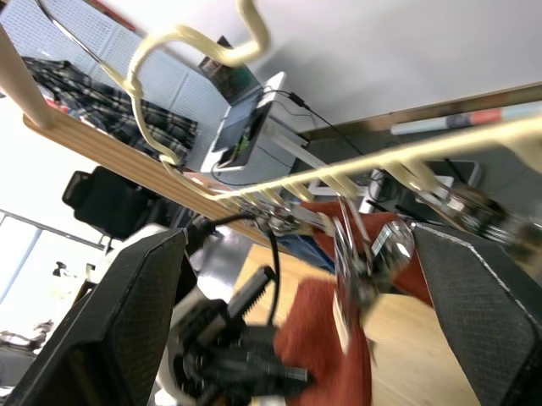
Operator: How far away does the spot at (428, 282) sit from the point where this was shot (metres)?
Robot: roughly 0.10m
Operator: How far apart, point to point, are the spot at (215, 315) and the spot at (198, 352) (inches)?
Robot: roughly 1in
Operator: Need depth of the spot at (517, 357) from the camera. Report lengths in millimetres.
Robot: roughly 62mm
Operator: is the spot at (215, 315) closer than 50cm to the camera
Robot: yes
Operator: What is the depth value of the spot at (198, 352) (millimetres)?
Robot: roughly 191mm
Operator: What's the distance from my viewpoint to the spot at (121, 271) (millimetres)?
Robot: roughly 72mm
